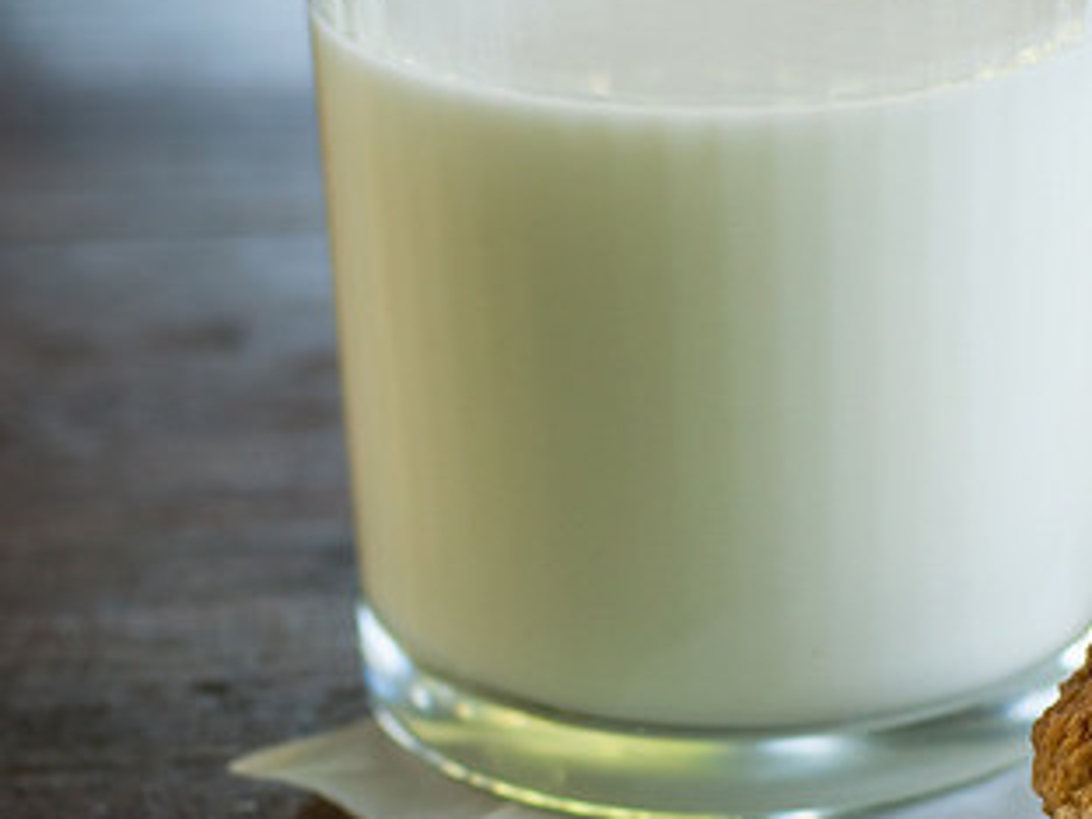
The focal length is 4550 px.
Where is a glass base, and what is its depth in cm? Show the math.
Position in the image: (694, 757)
Endpoints: (379, 722), (1023, 757)
Size in the image = √((1023 - 379)² + (757 - 722)²) = 645 px
Real size ≈ 6.2 cm
Distance = focal length × real size / size in the image = 4550 × 6.2 / 645 = 43.7 cm
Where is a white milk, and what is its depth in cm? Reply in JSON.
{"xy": [729, 358], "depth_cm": 41.4}
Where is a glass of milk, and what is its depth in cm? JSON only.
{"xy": [733, 236], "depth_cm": 40.9}
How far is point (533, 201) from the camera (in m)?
0.41
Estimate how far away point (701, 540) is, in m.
0.42
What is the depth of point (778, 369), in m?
0.42
